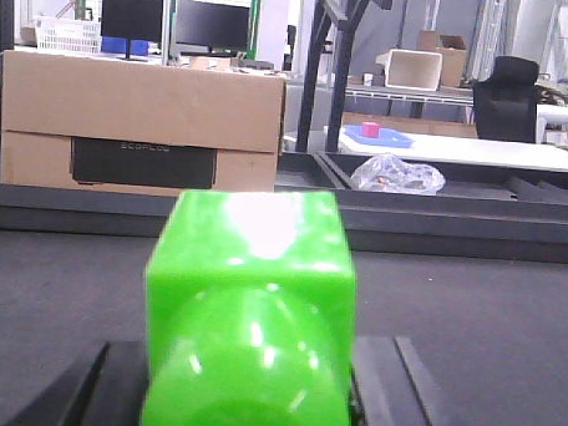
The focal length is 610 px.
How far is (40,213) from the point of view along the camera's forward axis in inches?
38.27

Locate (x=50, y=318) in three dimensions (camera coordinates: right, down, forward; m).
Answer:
(-0.281, 0.127, 0.730)

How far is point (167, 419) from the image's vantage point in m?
0.082

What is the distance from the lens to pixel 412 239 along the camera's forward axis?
3.586 feet

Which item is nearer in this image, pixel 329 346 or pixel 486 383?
pixel 329 346

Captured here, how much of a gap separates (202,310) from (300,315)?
1.4 centimetres

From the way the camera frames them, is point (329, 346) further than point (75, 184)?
No

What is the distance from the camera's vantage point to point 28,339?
68.1 centimetres

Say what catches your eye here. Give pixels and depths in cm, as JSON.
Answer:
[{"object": "bright green plastic block", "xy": [248, 294], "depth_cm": 9.1}]

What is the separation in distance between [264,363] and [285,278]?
15mm

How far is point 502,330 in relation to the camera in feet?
2.821

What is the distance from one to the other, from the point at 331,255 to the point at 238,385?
0.027 meters

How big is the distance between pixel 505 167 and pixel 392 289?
3.934 ft

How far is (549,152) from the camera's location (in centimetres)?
264.9

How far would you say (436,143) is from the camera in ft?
8.284

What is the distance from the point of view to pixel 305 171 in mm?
1909

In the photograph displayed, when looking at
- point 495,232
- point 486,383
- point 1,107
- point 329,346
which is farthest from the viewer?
point 495,232

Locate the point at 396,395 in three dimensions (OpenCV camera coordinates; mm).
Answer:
(17, 28, 97)
